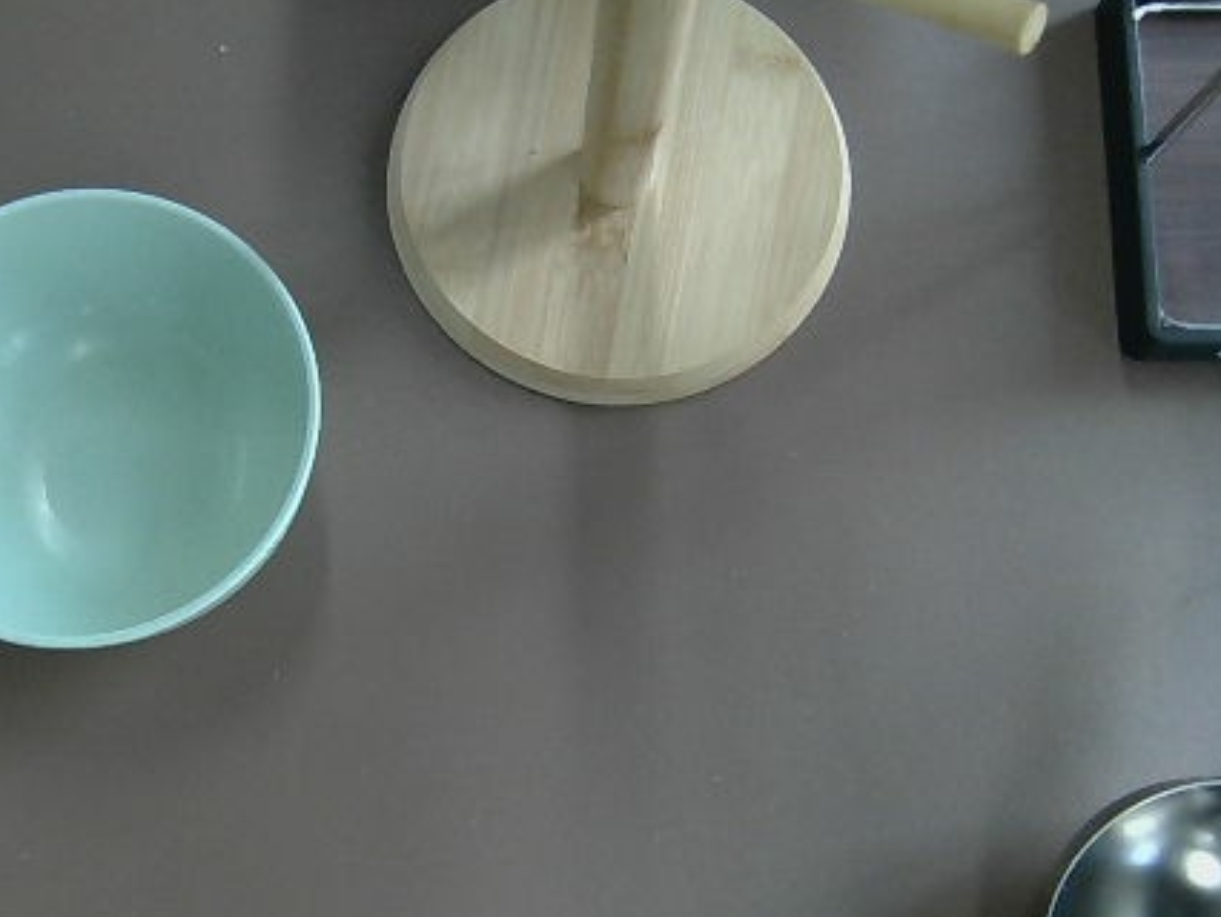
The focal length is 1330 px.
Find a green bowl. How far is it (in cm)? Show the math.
Location: (81, 408)
Edge pixels: (81, 190), (81, 646)
Size in the image = 646 - 190 = 456 px
True size ~ 13.2 cm
Depth = focal length * true size / size in the image = 1330 * 13.2 / 456 = 38.5 cm
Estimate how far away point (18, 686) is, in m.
0.416
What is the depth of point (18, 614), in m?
0.376
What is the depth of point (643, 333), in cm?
41.9
